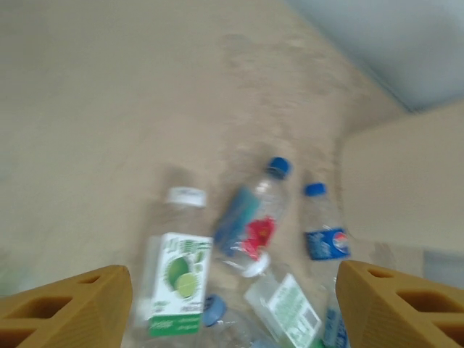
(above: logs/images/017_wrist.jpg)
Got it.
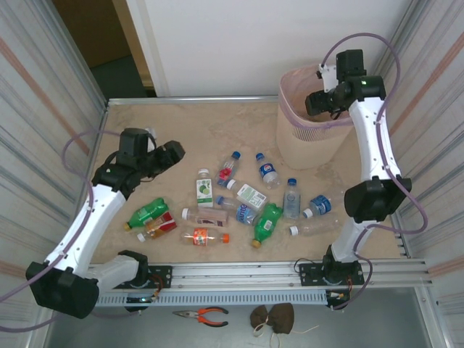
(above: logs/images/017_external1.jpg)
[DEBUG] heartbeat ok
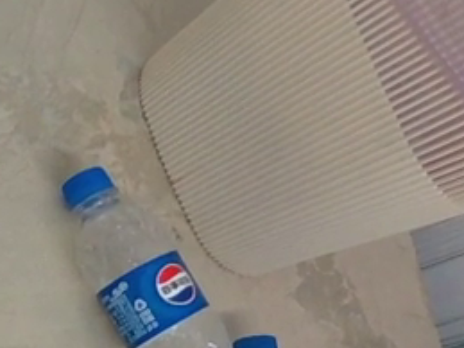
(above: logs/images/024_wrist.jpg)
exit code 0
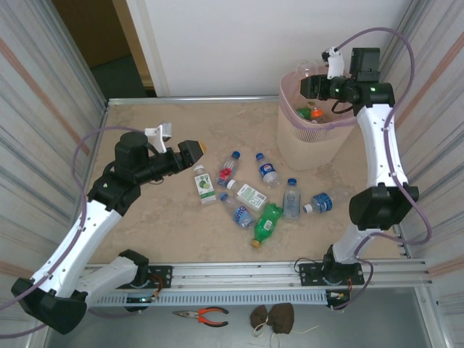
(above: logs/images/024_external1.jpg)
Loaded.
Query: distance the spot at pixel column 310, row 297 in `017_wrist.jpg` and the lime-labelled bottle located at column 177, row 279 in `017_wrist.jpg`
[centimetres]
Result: distance from the spot at pixel column 310, row 297 in `017_wrist.jpg` to the lime-labelled bottle located at column 177, row 279 in `017_wrist.jpg` is roughly 25.5 centimeters
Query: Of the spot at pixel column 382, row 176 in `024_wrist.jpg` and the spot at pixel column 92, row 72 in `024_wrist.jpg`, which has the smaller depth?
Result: In the comparison between the spot at pixel column 382, row 176 in `024_wrist.jpg` and the spot at pixel column 92, row 72 in `024_wrist.jpg`, the closer to the camera is the spot at pixel column 382, row 176 in `024_wrist.jpg`.
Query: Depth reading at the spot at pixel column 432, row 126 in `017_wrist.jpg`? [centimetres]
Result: The z-distance from the camera to the spot at pixel column 432, row 126 in `017_wrist.jpg` is 39.3 centimeters.
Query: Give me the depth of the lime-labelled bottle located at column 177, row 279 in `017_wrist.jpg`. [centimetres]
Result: The lime-labelled bottle located at column 177, row 279 in `017_wrist.jpg` has a depth from the camera of 27.1 centimeters.
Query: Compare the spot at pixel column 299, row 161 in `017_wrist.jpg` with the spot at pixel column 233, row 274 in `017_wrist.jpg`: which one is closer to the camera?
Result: Of the spot at pixel column 299, row 161 in `017_wrist.jpg` and the spot at pixel column 233, row 274 in `017_wrist.jpg`, the shallower in depth is the spot at pixel column 233, row 274 in `017_wrist.jpg`.
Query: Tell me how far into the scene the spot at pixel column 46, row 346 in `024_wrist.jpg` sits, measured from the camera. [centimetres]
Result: The spot at pixel column 46, row 346 in `024_wrist.jpg` has a depth from the camera of 42.1 centimeters.
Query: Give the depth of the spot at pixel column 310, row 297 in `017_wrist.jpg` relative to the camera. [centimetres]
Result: Seen from the camera, the spot at pixel column 310, row 297 in `017_wrist.jpg` lies at a depth of 43.3 centimeters.
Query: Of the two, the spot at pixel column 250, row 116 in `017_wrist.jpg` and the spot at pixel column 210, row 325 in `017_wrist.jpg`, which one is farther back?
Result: Of the spot at pixel column 250, row 116 in `017_wrist.jpg` and the spot at pixel column 210, row 325 in `017_wrist.jpg`, the more remote from the camera is the spot at pixel column 250, row 116 in `017_wrist.jpg`.
